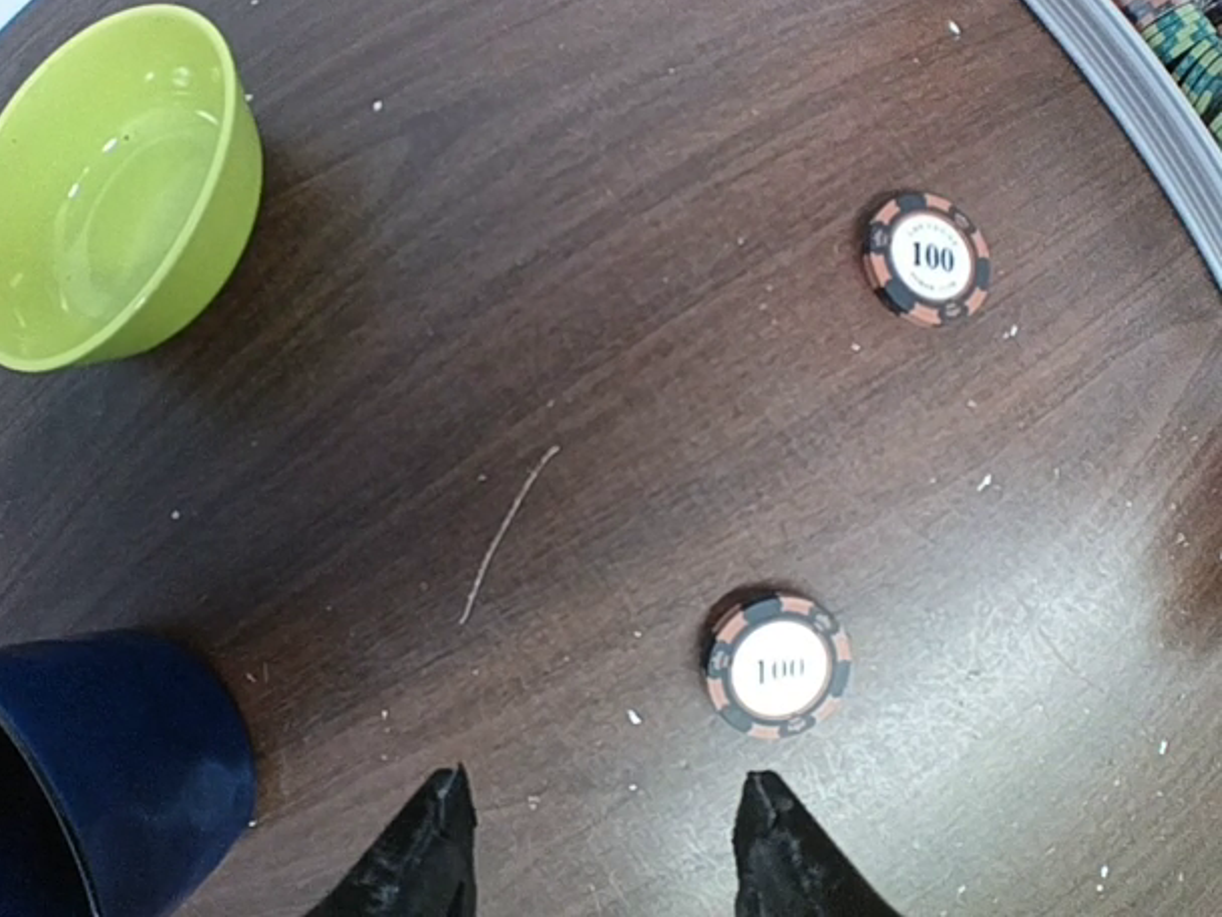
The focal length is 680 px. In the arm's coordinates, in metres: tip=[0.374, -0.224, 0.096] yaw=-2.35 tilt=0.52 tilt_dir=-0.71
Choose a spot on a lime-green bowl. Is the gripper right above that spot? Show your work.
Lime-green bowl: pixel (107, 214)
Spot straight below the gripper: (616, 679)
Error right in the image: about -0.171 m
Error up in the image: about 0.142 m
Image right, in the arm's axes = (cos(yaw), sin(yaw)) = (cos(-2.35), sin(-2.35)) = (-0.703, -0.711)
Image up, in the arm's axes = (-sin(yaw), cos(yaw)) = (0.711, -0.703)
Move = error right * image right + error up * image up = -0.171 * (-0.703, -0.711) + 0.142 * (0.711, -0.703) = (0.221, 0.022) m
Target = tip + move = (0.374, -0.224) + (0.221, 0.022) = (0.595, -0.202) m
Length of the move = sqrt(0.221^2 + 0.022^2) = 0.222 m
Lined up (within 0.02 m)? 0.222 >= 0.02, so no
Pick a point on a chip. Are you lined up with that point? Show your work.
Chip: pixel (776, 666)
Spot straight below the gripper: (616, 679)
Error right in the image: about 0.043 m
Error up in the image: about 0.003 m
Image right, in the arm's axes = (cos(yaw), sin(yaw)) = (cos(-2.35), sin(-2.35)) = (-0.703, -0.711)
Image up, in the arm's axes = (-sin(yaw), cos(yaw)) = (0.711, -0.703)
Move = error right * image right + error up * image up = 0.043 * (-0.703, -0.711) + 0.003 * (0.711, -0.703) = (-0.028, -0.033) m
Target = tip + move = (0.374, -0.224) + (-0.028, -0.033) = (0.346, -0.257) m
Length of the move = sqrt((-0.028)^2 + (-0.033)^2) = 0.043 m
Lined up (within 0.02 m)? 0.043 >= 0.02, so no
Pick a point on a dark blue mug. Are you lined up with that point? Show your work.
Dark blue mug: pixel (93, 757)
Spot straight below the gripper: (616, 679)
Error right in the image: about -0.114 m
Error up in the image: about -0.013 m
Image right, in the arm's axes = (cos(yaw), sin(yaw)) = (cos(-2.35), sin(-2.35)) = (-0.703, -0.711)
Image up, in the arm's axes = (-sin(yaw), cos(yaw)) = (0.711, -0.703)
Move = error right * image right + error up * image up = -0.114 * (-0.703, -0.711) + (-0.013) * (0.711, -0.703) = (0.071, 0.090) m
Target = tip + move = (0.374, -0.224) + (0.071, 0.090) = (0.445, -0.134) m
Length of the move = sqrt(0.071^2 + 0.090^2) = 0.115 m
Lined up (within 0.02 m)? 0.115 >= 0.02, so no
